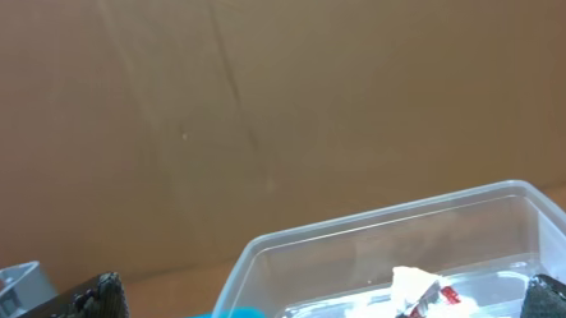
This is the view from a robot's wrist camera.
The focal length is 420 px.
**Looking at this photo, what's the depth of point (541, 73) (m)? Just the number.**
0.540

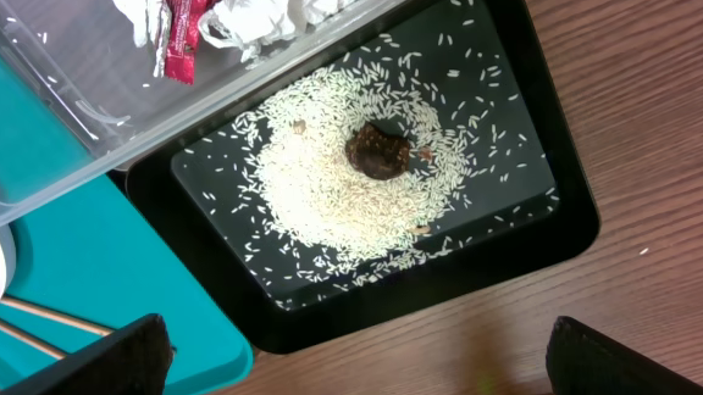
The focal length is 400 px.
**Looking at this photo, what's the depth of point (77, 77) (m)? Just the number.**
0.272

